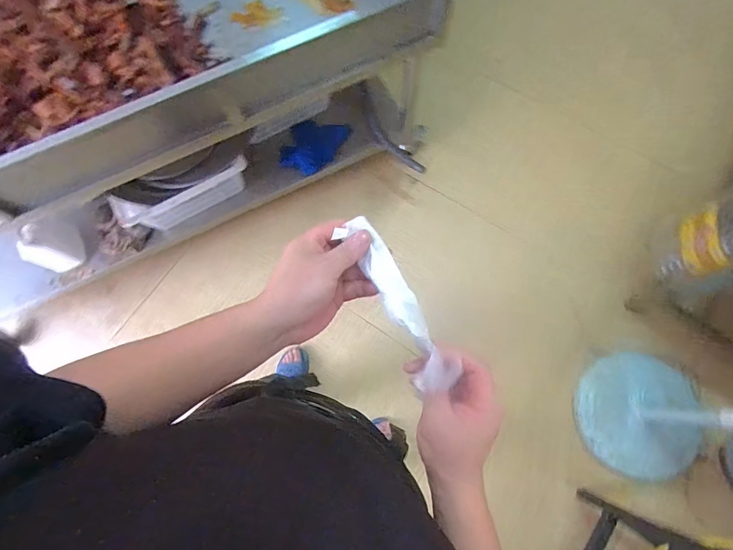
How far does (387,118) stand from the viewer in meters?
1.291

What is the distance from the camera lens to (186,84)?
0.788 m

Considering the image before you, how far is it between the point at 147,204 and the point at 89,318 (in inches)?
21.14

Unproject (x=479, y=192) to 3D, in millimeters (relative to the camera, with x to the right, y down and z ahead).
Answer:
(492, -361, 1730)

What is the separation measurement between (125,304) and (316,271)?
127.2cm

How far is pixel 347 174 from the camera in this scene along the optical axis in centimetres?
136.8

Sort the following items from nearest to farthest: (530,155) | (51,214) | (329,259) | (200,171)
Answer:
(329,259) < (51,214) < (200,171) < (530,155)

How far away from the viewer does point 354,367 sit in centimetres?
129.0

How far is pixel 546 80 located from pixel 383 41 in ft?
3.279

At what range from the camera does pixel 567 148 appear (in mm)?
1638

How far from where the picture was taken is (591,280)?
139.5 centimetres

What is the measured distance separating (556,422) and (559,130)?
3.824 ft

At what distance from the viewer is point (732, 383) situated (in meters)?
1.235

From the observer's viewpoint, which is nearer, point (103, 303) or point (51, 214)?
point (51, 214)

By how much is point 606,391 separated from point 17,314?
1.795 m

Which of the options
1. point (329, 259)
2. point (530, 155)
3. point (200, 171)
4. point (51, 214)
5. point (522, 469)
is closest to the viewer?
point (329, 259)

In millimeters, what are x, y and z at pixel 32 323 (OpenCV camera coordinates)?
(-1039, 150, 1232)

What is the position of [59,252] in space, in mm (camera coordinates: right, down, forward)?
(-810, -58, 1046)

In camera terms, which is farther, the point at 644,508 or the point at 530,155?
the point at 530,155

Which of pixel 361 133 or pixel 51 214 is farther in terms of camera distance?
pixel 361 133

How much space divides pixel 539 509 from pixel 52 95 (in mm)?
1604

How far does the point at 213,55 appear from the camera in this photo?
0.895 meters

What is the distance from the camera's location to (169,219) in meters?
1.164
